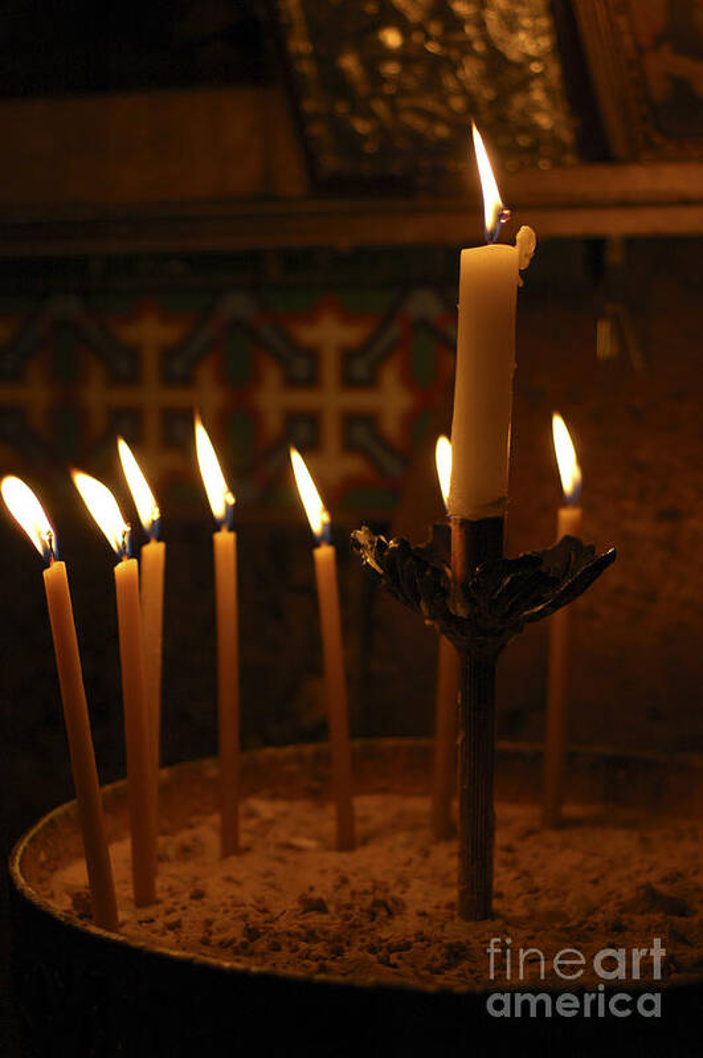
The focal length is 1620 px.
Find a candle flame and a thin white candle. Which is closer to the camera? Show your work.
Candle flame: pixel (489, 191), depth ≈ 52.7 cm
Thin white candle: pixel (227, 640), depth ≈ 66.3 cm
Compare the depths: 52.7 < 66.3
Closer to the camera: candle flame
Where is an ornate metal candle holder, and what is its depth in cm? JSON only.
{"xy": [479, 637], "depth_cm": 54.0}
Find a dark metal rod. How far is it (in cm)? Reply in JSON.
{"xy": [475, 732], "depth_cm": 55.9}
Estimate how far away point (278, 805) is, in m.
0.71
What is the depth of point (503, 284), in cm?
51.0
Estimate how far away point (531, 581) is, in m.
0.53
